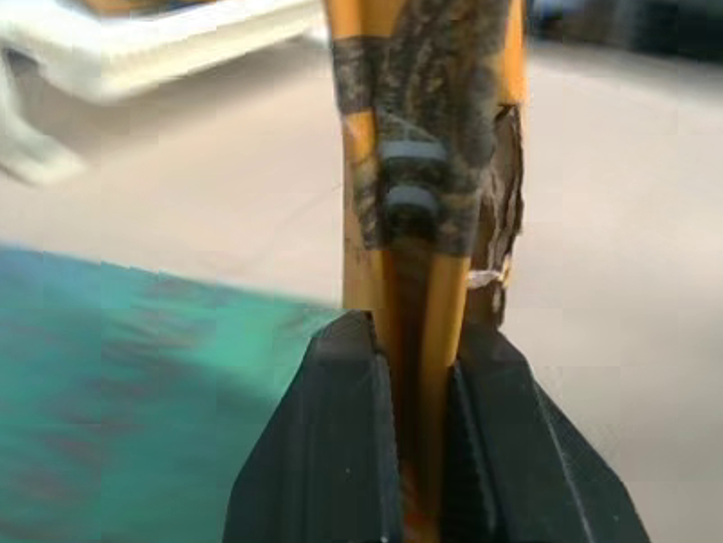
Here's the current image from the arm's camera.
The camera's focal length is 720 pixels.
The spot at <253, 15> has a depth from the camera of 53.8 centimetres.
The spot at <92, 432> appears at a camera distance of 26.8 centimetres.
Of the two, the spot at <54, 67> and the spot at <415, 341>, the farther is the spot at <54, 67>.
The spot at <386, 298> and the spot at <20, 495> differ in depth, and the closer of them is the spot at <386, 298>.
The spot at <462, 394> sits 7.1 centimetres from the camera.
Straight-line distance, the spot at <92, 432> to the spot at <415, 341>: 22.7 centimetres.
